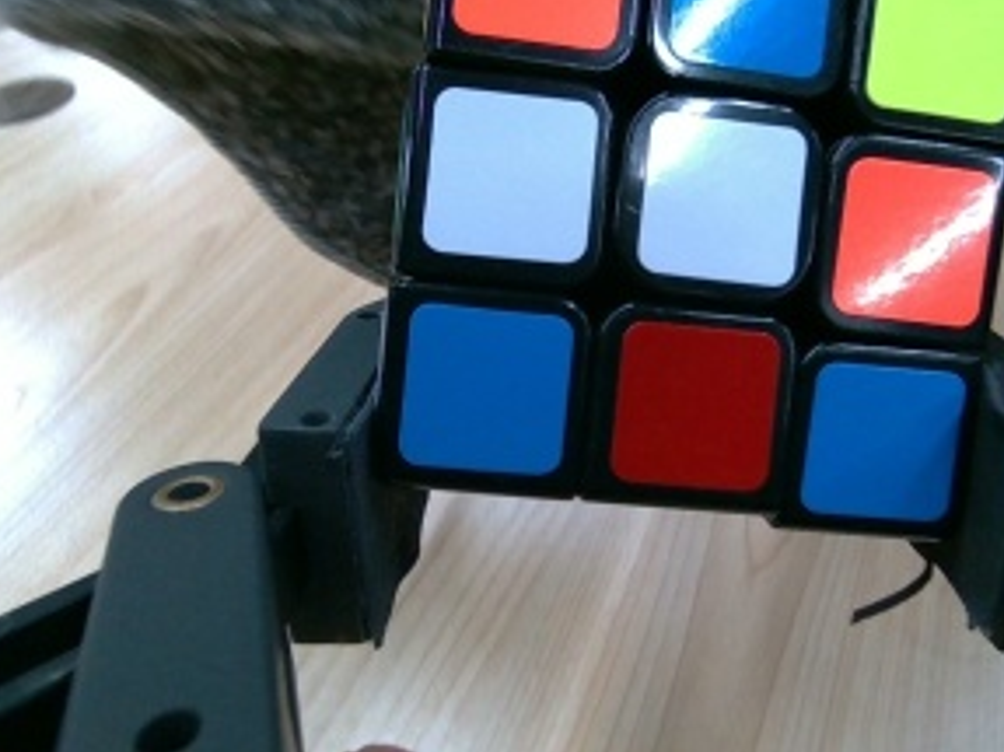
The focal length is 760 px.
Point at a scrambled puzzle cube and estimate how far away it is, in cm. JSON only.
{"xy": [715, 113], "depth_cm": 7.6}
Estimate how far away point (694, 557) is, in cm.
18.9
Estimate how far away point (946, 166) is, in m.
0.08
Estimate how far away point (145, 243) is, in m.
0.28
